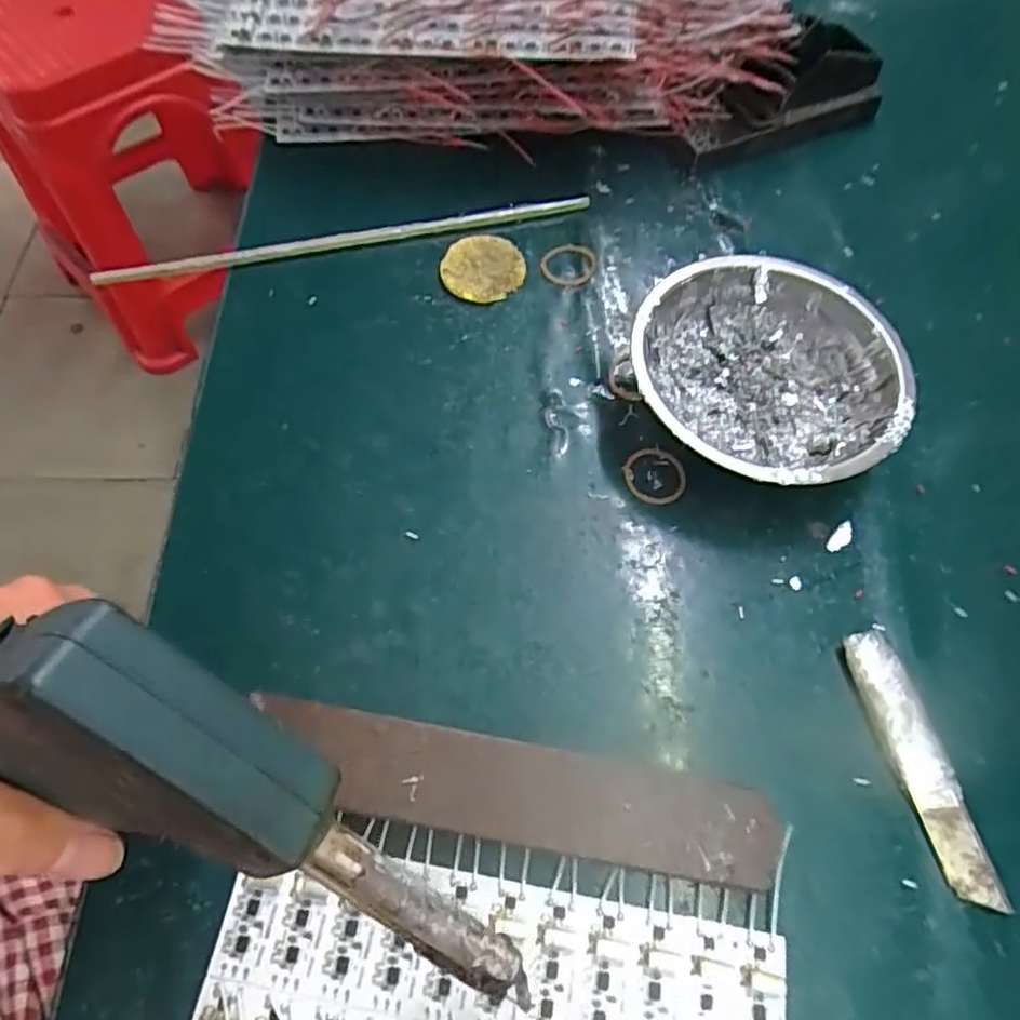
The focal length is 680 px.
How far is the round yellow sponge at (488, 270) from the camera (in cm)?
37.5
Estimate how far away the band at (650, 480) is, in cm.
32.4
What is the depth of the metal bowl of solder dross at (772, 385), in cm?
32.4
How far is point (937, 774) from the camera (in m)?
0.262
